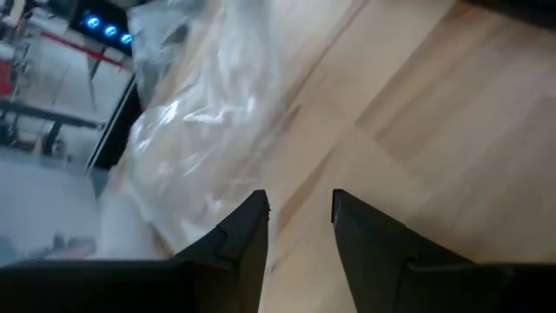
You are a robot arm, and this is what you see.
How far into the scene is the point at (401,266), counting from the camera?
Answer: Around 2.4 in.
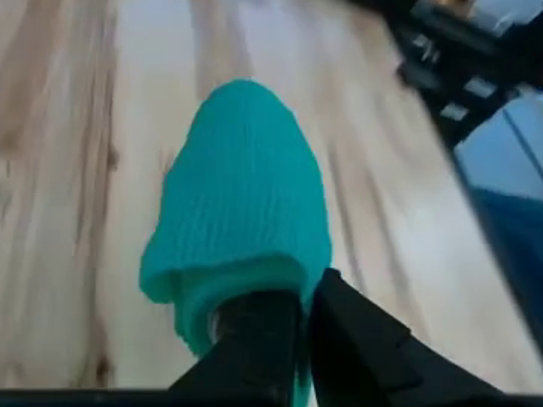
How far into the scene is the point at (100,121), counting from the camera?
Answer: Around 9.8 in.
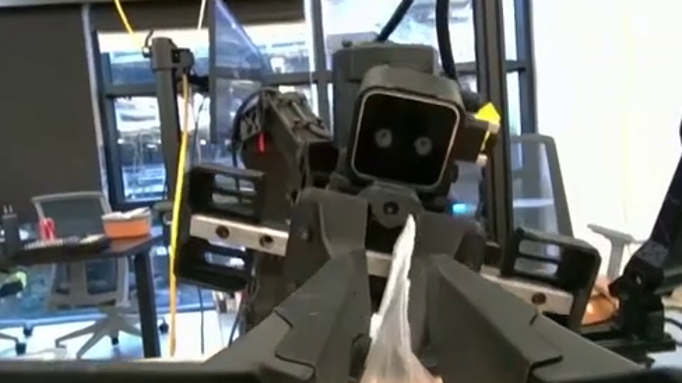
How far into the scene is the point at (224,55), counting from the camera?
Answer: Around 51.0 in.
